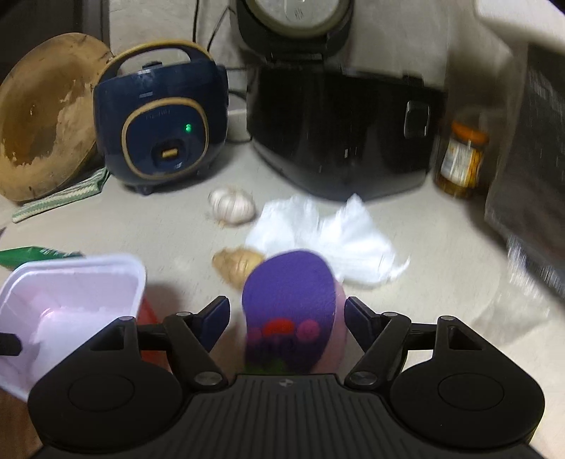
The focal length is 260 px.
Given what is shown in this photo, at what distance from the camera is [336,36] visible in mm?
476

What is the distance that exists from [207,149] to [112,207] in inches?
6.99

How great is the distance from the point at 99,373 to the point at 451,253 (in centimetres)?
34.1

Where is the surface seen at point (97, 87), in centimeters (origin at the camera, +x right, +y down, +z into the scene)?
(-27.2, -21.4, 25.8)

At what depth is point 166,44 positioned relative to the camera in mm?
300

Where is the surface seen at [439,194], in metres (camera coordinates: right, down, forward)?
(0.263, -0.070, 0.394)

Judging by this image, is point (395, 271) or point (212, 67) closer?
point (395, 271)

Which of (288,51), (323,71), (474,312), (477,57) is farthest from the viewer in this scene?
(288,51)

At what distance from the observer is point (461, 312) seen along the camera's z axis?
0.211 metres

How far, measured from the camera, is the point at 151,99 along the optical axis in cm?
27.0

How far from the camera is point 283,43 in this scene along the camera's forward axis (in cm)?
44.2

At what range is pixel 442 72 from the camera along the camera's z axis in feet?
1.275

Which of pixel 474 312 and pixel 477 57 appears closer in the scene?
pixel 474 312

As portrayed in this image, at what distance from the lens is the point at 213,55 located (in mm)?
464

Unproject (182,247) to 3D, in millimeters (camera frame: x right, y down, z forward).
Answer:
(-117, 13, 281)

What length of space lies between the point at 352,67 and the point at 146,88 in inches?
21.19

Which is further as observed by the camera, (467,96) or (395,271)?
(467,96)

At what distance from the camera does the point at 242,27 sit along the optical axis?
0.385 m

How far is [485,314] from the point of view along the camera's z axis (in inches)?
8.16

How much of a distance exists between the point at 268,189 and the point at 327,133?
128 millimetres

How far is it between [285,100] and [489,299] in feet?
1.161

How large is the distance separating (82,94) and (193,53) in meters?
0.235

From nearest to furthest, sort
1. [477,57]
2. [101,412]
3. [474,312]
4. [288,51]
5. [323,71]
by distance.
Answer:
1. [101,412]
2. [474,312]
3. [323,71]
4. [477,57]
5. [288,51]
